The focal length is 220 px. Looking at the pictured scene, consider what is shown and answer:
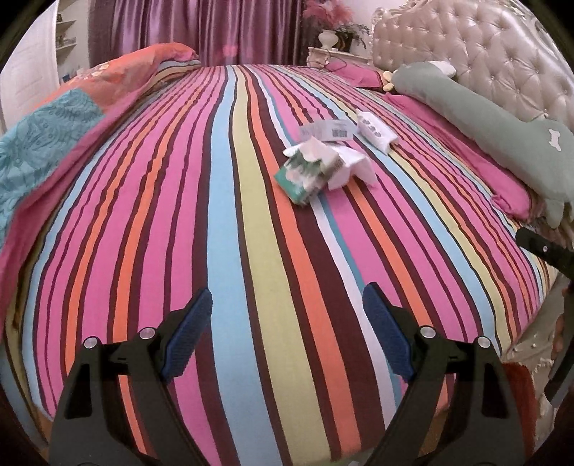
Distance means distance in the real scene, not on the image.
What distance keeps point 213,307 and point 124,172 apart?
0.880 ft

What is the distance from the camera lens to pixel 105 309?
14.4 cm

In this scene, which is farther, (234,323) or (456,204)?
(456,204)

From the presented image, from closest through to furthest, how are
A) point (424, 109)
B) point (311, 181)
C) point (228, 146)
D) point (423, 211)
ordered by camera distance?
point (311, 181) → point (423, 211) → point (228, 146) → point (424, 109)

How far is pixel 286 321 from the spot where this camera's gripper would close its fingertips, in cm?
4.8

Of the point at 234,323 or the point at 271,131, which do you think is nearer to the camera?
the point at 234,323

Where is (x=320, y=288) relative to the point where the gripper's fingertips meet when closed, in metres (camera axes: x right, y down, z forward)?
(0.029, 0.012, 0.055)

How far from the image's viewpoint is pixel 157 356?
2.43 inches

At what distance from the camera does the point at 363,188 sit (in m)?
0.285

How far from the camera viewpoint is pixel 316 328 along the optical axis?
16.2 centimetres

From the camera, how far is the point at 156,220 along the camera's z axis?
0.706 feet

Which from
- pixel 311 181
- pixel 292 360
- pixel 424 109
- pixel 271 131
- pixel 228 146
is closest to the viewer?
pixel 292 360

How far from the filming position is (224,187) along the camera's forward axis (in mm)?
257

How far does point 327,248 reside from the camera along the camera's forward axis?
21.5 cm

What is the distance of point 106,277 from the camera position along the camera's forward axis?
0.537 feet

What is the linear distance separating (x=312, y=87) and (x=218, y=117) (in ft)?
1.479

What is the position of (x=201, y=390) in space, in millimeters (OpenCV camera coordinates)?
(-63, 114, 123)

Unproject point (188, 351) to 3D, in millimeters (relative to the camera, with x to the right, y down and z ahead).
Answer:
(-42, 50, 77)

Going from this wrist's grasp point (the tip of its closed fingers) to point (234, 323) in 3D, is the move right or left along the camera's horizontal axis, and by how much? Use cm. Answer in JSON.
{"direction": "left", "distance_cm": 4.0}

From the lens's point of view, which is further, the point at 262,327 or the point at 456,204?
the point at 456,204

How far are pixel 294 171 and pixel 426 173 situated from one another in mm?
277

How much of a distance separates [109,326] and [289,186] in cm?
23.6

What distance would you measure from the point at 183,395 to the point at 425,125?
841 mm

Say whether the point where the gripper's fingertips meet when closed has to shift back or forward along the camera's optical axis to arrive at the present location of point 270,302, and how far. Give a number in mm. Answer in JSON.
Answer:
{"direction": "forward", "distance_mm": 43}

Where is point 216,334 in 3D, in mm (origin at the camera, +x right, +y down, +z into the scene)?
(-54, 77, 152)

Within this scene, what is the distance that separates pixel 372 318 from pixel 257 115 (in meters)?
0.442

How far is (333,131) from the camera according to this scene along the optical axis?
27.1 cm
